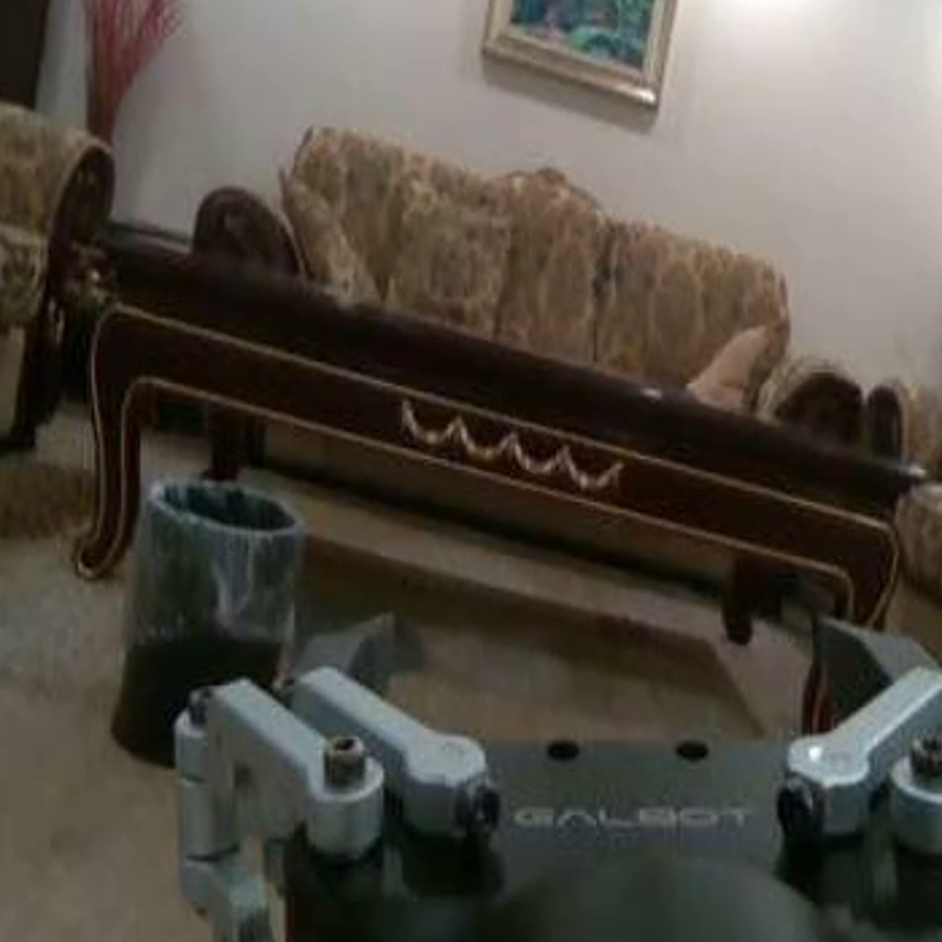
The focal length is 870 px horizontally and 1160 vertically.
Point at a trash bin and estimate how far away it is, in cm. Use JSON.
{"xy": [209, 608], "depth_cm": 117.6}
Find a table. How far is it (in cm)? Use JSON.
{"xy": [500, 417], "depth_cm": 173.8}
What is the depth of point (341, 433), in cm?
171.1
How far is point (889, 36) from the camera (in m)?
3.835
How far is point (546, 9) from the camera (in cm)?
373.3
